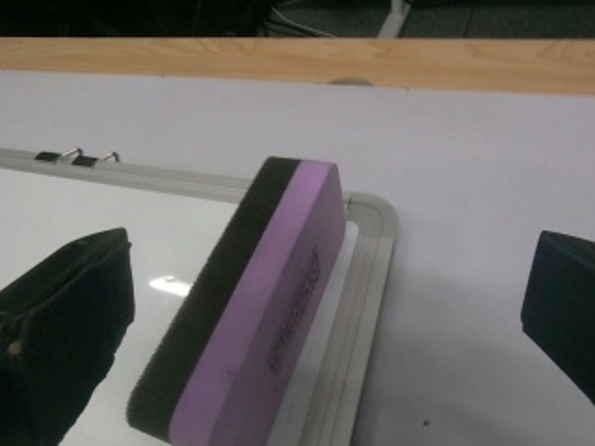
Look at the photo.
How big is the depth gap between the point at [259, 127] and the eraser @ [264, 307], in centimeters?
Roughly 15 cm
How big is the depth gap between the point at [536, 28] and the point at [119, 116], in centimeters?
Roughly 114 cm
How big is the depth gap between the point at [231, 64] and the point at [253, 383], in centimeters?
Roughly 24 cm
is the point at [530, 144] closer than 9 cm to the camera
Nope
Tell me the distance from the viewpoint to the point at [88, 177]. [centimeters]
Roughly 25 cm
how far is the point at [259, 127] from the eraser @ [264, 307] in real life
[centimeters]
Roughly 17 cm
